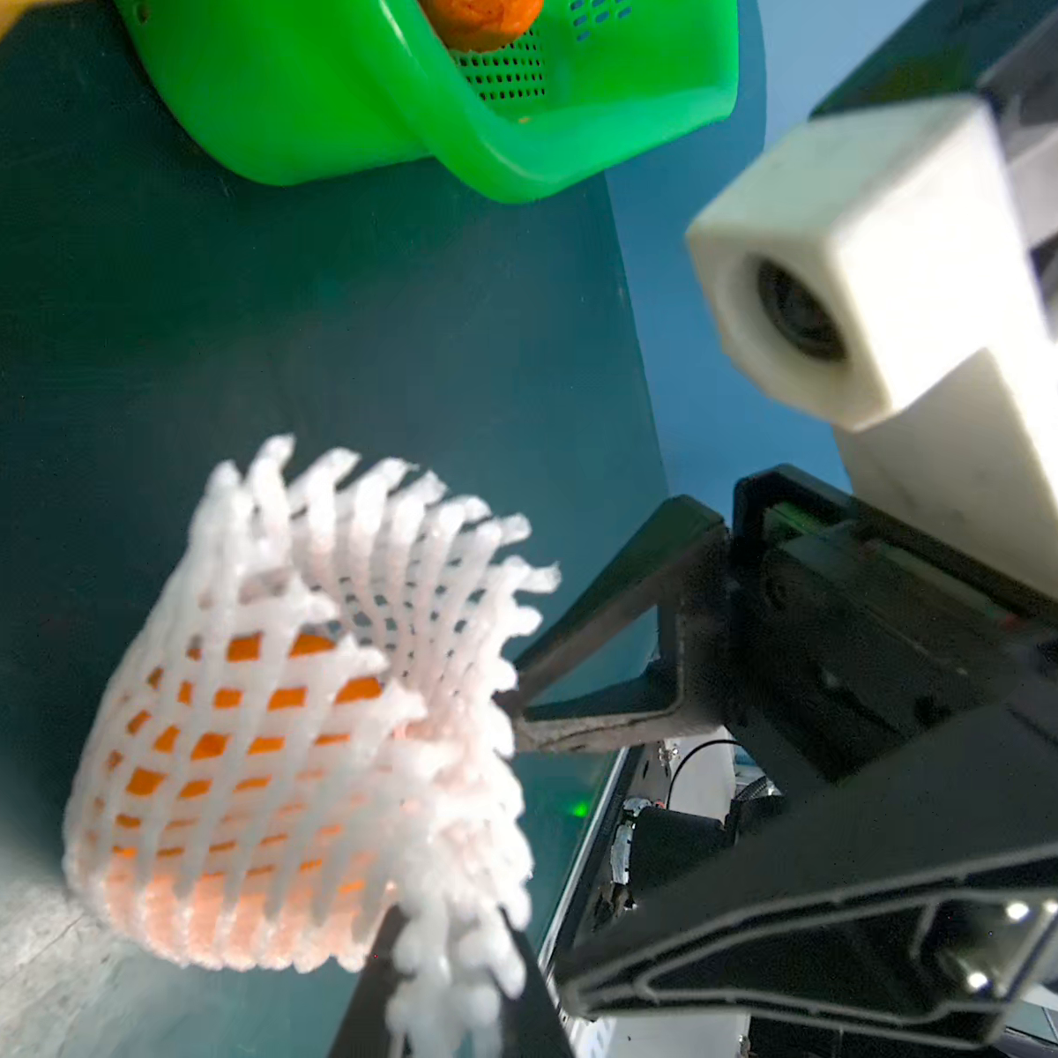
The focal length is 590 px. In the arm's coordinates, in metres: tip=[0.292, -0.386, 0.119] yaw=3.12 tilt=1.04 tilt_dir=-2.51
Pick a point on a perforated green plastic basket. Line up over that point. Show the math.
Perforated green plastic basket: pixel (313, 90)
Where the gripper would land: (138, 787)
Offset right in the picture ≈ 0.002 m
Offset up in the picture ≈ 0.153 m
Picture right, in the arm's axes = (cos(yaw), sin(yaw)) = (cos(3.12), sin(3.12)) = (-1.000, 0.022)
Picture up, in the arm's axes = (-sin(yaw), cos(yaw)) = (-0.022, -1.000)
Move = offset right · picture right + offset up · picture up = 0.002 · (-1.000, 0.022) + 0.153 · (-0.022, -1.000) = (-0.005, -0.153) m
New position = tip + move = (0.292, -0.386) + (-0.005, -0.153) = (0.287, -0.539) m
Length of the move = √((-0.005)² + (-0.153)²) = 0.153 m
Lined up already (within 0.02 m)? 0.153 ≥ 0.02, so no
